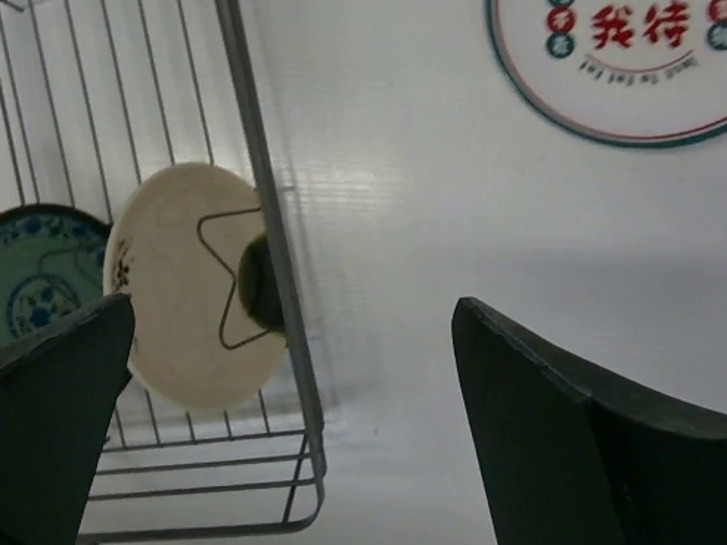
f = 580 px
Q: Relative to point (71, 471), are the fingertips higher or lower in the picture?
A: In the picture, the fingertips appear higher than point (71, 471).
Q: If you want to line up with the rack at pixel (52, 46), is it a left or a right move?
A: Left, as far as I can tell.
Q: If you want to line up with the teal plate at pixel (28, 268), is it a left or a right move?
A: Left, as far as I can tell.
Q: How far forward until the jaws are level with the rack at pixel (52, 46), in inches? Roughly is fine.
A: Approximately 13 in.
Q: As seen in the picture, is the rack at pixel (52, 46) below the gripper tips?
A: No.
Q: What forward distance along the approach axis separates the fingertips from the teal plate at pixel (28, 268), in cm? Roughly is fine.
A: Still 14 cm.
